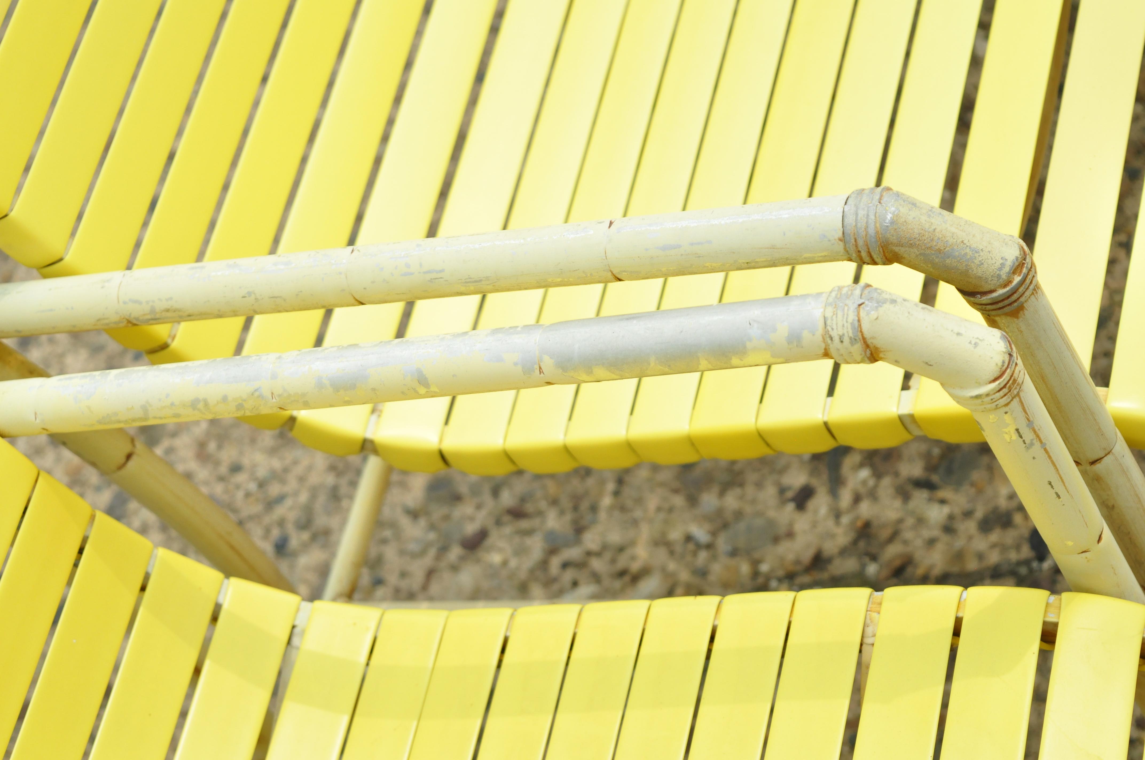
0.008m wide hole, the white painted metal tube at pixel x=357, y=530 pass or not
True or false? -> false
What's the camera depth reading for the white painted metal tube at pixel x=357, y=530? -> 1.176m
